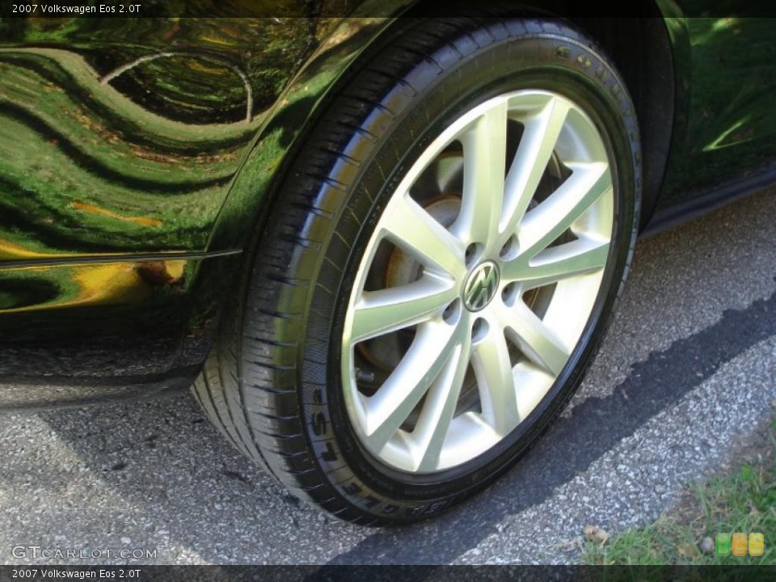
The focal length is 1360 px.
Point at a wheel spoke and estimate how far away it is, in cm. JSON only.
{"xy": [483, 176], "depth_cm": 151.7}
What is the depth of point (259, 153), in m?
1.338
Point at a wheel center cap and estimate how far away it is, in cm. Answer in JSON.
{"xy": [481, 285], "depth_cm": 156.6}
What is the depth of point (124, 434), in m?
1.791
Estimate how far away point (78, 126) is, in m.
1.234
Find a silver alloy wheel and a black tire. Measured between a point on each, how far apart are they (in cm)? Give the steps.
Silver alloy wheel: pixel (477, 281), depth ≈ 155.9 cm
Black tire: pixel (335, 232), depth ≈ 139.7 cm
Difference in the image plane ≈ 16.3 cm
Depth difference = 155.9 − 139.7 = 16.2 cm
Straight-line distance = √(difference in the image plane² + depth difference²) = √(16.3² + 16.2²) = 23.0 cm
